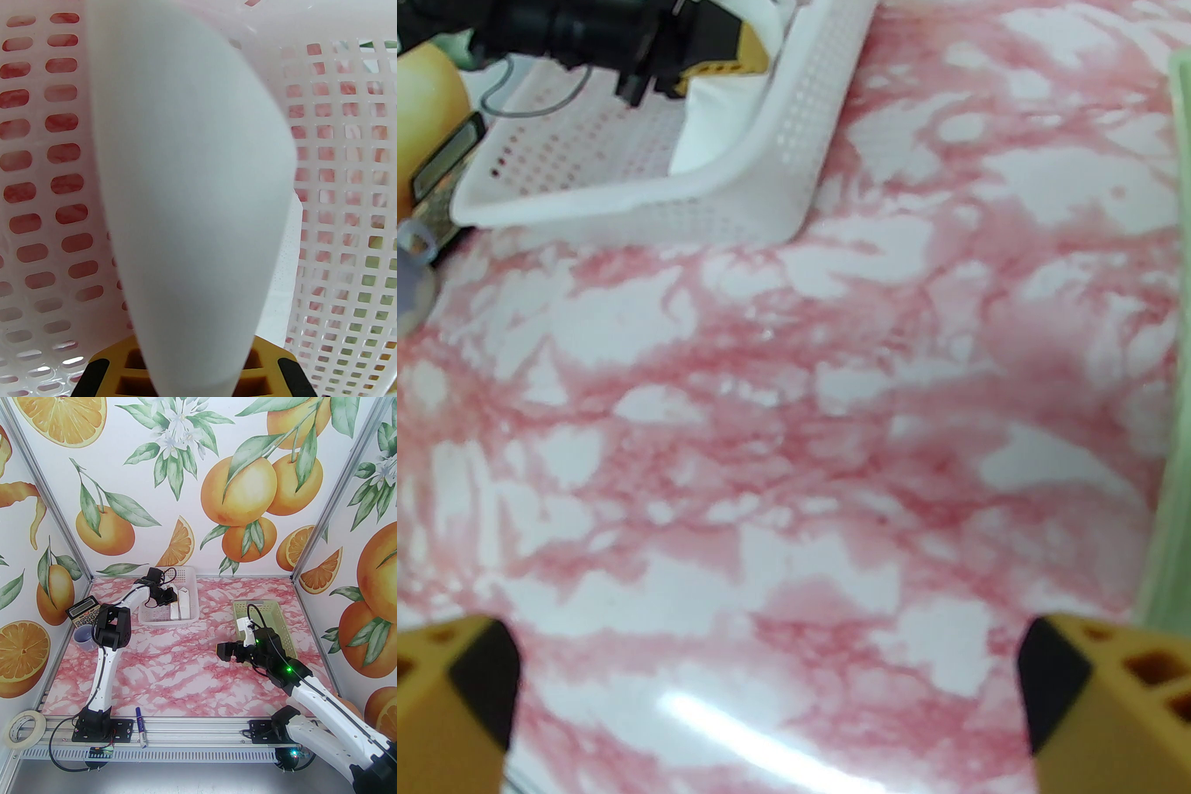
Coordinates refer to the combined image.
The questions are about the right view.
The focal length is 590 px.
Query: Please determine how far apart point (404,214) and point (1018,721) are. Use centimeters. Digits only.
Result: 84
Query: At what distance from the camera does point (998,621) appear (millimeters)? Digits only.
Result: 217
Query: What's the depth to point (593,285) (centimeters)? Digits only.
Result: 39
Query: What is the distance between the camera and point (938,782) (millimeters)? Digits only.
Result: 200
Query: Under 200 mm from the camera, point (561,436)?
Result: No.
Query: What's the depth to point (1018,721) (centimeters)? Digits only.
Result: 20
